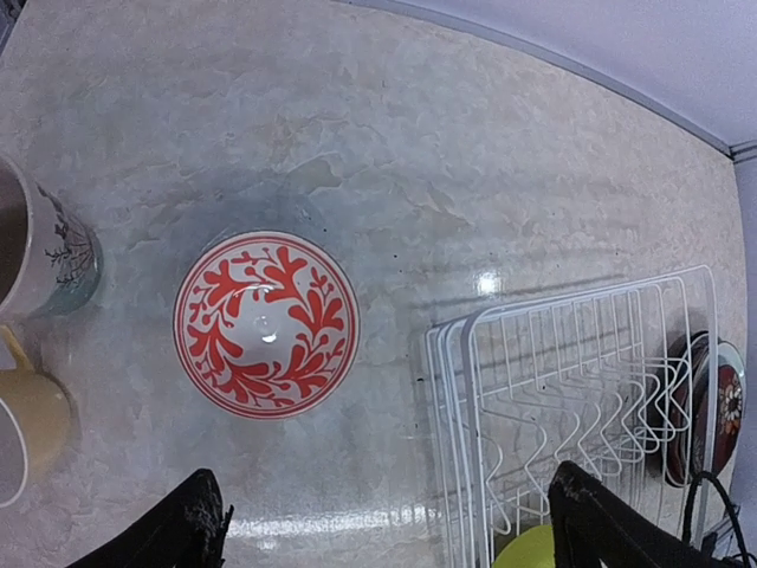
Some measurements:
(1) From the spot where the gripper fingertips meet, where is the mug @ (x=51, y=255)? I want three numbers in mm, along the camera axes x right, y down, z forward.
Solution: -172, -66, 76
